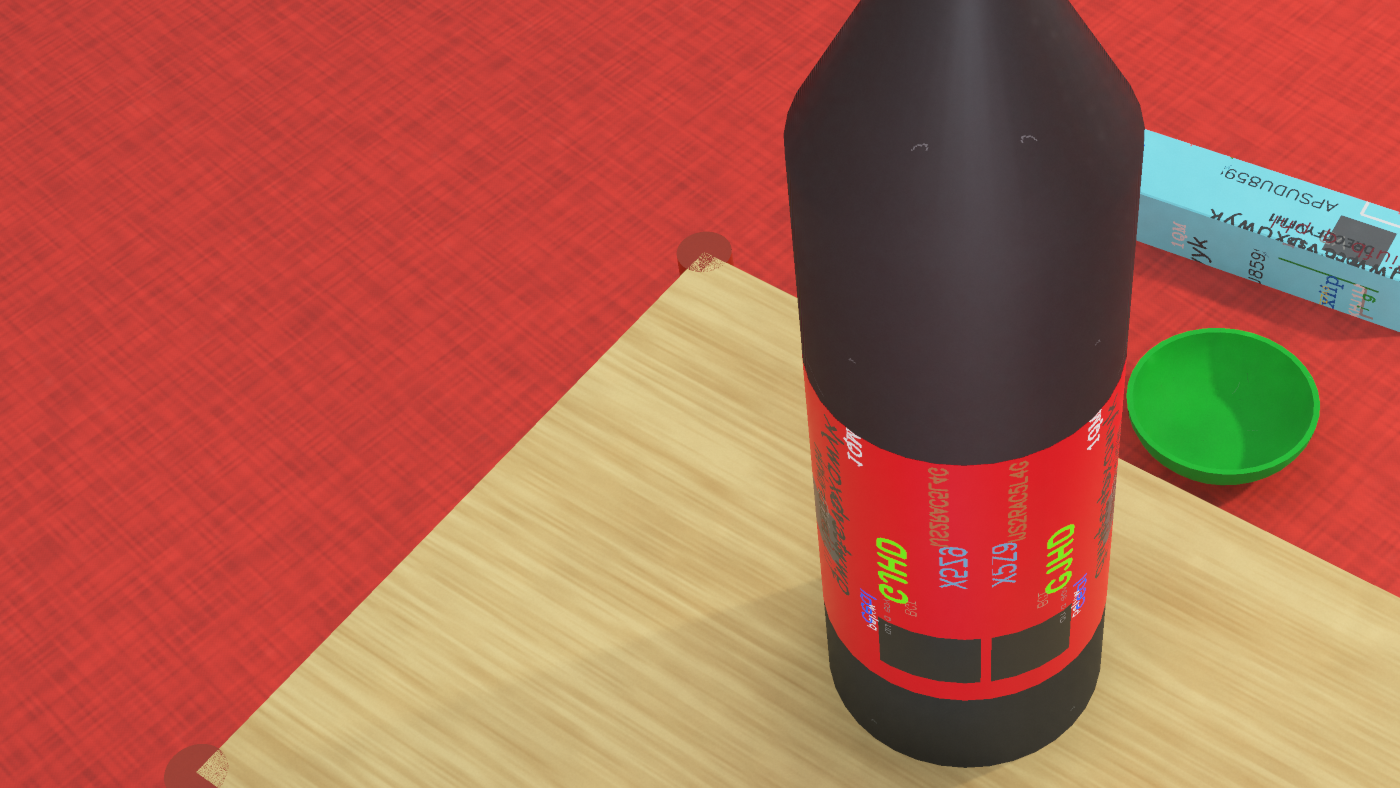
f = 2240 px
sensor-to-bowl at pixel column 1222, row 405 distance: 1.16 m
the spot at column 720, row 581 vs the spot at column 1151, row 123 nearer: The spot at column 720, row 581
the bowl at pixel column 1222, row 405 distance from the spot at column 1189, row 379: 0.02 m
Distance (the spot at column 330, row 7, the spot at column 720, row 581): 0.79 m
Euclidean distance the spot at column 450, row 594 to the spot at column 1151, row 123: 0.68 m
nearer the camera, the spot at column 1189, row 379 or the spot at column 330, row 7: The spot at column 1189, row 379
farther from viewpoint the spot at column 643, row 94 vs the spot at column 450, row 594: The spot at column 643, row 94
